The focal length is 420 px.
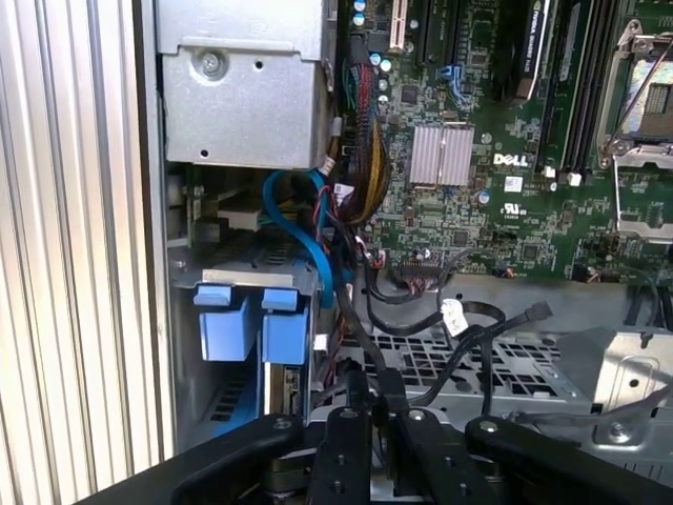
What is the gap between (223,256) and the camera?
0.225 m

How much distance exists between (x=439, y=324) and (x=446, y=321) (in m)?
0.125

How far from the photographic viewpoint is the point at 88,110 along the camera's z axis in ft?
1.095

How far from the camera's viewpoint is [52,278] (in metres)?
0.369

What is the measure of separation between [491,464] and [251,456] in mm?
56

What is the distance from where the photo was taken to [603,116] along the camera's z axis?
304mm

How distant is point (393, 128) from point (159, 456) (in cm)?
25.9

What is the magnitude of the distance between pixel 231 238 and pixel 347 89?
0.123 meters

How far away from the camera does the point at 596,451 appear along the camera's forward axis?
28.7 centimetres

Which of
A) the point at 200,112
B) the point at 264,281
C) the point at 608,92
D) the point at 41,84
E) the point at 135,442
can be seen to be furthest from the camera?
the point at 135,442

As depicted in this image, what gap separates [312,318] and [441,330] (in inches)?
6.83

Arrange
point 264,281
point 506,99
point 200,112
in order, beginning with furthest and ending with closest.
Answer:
1. point 506,99
2. point 264,281
3. point 200,112

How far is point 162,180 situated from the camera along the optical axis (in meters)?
0.184

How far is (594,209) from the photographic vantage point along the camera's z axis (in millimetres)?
324

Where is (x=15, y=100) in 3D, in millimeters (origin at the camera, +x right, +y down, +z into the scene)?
(-260, -127, 332)

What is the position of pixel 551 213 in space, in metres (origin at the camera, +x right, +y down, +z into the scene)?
(0.169, -0.035, 0.325)

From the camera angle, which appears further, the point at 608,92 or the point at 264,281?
the point at 608,92

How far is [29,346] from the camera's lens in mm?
386

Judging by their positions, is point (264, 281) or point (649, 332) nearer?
point (264, 281)

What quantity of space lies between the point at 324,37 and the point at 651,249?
0.316m

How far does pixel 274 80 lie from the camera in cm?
16.9

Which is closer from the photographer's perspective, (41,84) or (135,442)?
(41,84)

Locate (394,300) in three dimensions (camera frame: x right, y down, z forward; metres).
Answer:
(0.047, 0.035, 0.337)
